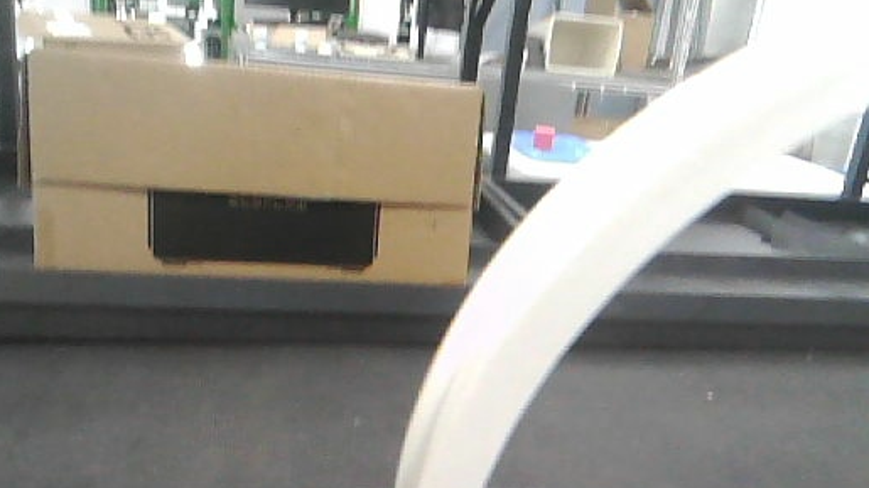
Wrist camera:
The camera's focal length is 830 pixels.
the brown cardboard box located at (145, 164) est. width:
0.212 metres
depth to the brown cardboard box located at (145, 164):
0.830 metres
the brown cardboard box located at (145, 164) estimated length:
0.446 metres
